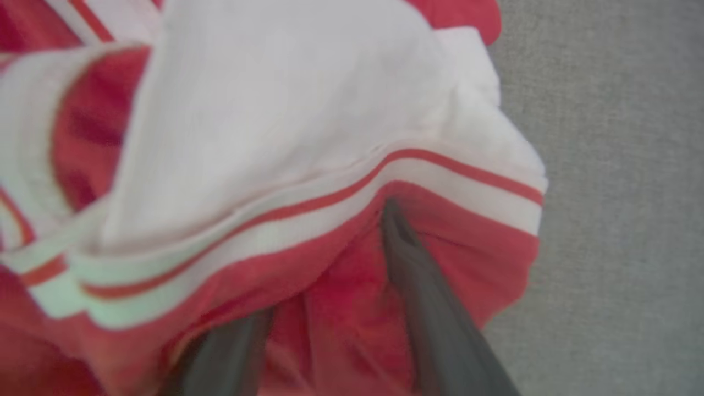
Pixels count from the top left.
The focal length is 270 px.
pixel (556, 191) distance from viewpoint - 97 mm.
lens-to-pixel (614, 285) distance - 98 mm.
dist pixel (556, 191) to pixel (522, 375) - 71 mm.
depth at pixel (628, 82) - 97 mm.
viewer distance to pixel (511, 78) - 97 mm.
lens-to-pixel (493, 44) distance - 97 mm.
depth of pixel (522, 375) - 99 mm.
